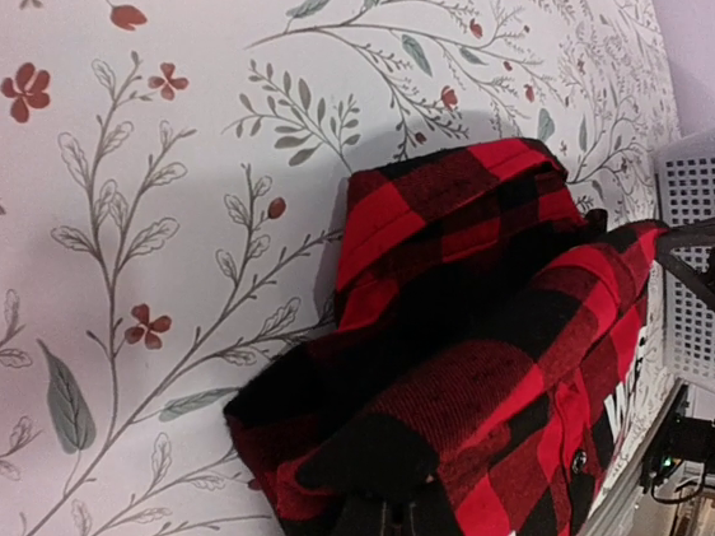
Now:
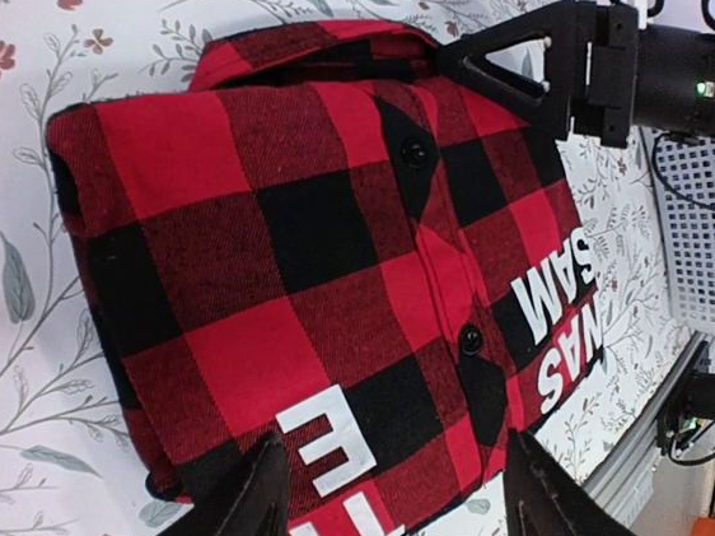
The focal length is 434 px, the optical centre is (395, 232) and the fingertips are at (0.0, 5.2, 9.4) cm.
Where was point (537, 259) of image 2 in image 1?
[623, 373]
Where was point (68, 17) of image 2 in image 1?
[126, 39]
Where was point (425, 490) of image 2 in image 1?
out of view
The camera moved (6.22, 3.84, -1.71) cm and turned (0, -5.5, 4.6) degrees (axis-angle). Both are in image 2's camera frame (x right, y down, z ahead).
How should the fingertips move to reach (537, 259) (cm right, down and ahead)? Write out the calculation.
Same point in image 1: (623, 373)
Lens distortion: too large to triangulate
Depth by eye: about 22.3 cm
Right of the camera: about 7.6 cm
Down from the camera: about 1.4 cm
Offset = (right, down, depth) - fingertips = (7.6, 1.4, 22.3) - (0.0, 5.2, 9.4) = (7.6, -3.8, 12.9) cm
Would the fingertips close on that exact spot? no
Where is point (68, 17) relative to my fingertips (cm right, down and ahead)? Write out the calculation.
Same point in image 1: (126, 39)
Lens distortion: too large to triangulate
Depth by eye: about 13.2 cm
Right of the camera: about -13.9 cm
Down from the camera: about -9.1 cm
Offset = (right, down, depth) - fingertips = (-13.9, -9.1, 13.2) - (0.0, 5.2, 9.4) = (-13.9, -14.3, 3.8) cm
Would the fingertips close on that exact spot? no
